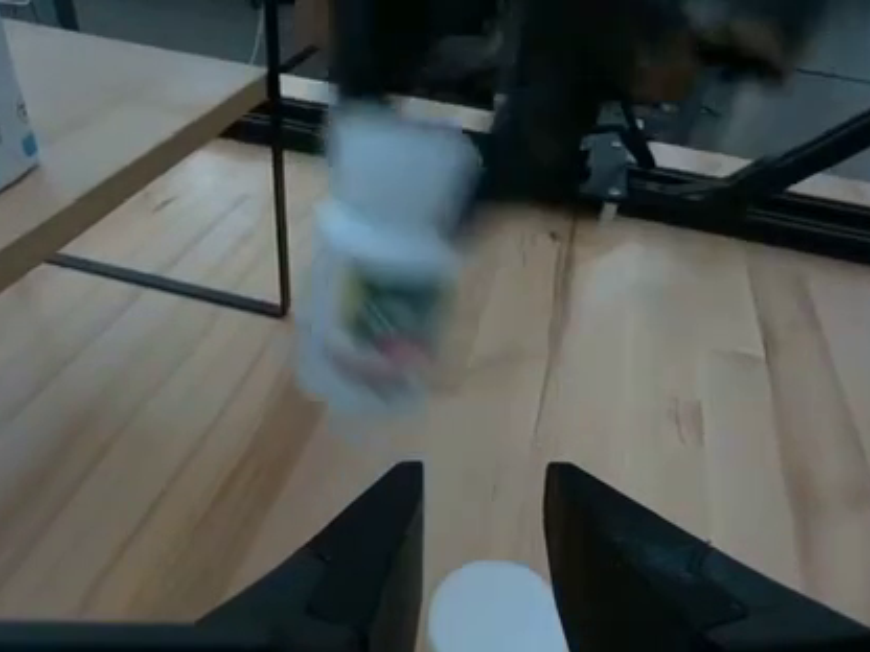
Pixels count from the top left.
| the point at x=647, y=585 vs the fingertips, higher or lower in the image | Lower. |
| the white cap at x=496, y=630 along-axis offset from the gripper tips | 0.071 m. |
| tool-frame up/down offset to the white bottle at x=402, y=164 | Up by 0.048 m. |
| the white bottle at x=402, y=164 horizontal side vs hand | Left. |
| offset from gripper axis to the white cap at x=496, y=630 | Right by 0.009 m, down by 0.085 m. |
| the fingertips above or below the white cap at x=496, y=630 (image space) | Above. |
